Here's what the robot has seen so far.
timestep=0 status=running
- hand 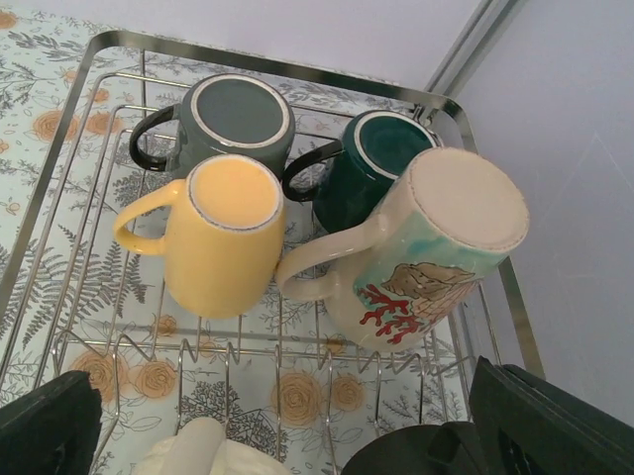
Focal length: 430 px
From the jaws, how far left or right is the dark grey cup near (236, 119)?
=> 43 mm left
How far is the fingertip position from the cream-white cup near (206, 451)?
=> 93 mm
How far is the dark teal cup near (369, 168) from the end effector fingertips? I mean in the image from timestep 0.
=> 238 mm
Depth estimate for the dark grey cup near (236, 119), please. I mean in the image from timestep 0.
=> 299 mm
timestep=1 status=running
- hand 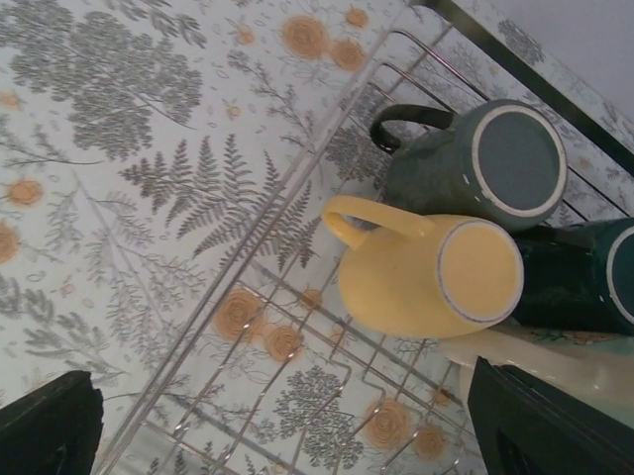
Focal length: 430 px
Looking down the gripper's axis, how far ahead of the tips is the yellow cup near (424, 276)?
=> 125 mm
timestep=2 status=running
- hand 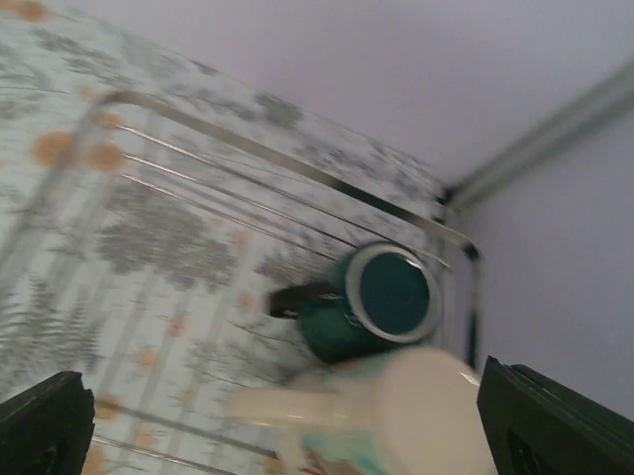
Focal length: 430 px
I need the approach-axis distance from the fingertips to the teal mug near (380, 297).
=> 177 mm
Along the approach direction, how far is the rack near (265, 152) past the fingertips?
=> 362 mm
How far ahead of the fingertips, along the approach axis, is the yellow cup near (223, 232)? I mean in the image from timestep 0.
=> 142 mm
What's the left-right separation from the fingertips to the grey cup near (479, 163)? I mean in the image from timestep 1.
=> 108 mm right
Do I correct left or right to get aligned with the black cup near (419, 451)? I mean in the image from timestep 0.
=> Right
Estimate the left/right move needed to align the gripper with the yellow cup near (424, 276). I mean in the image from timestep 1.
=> 68 mm right
